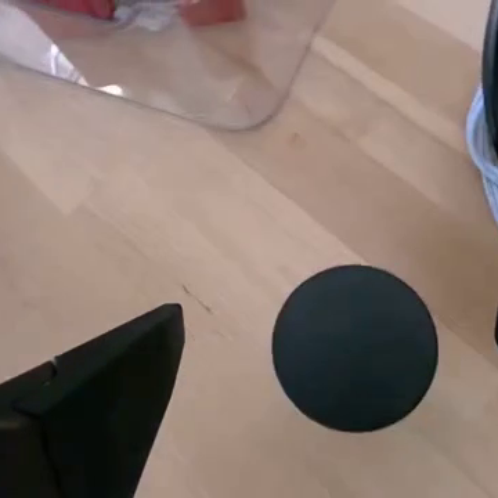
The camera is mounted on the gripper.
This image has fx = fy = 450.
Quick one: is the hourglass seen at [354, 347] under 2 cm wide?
no
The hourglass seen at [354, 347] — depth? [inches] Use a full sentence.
The distance from the camera to the hourglass seen at [354, 347] is 4.9 in.
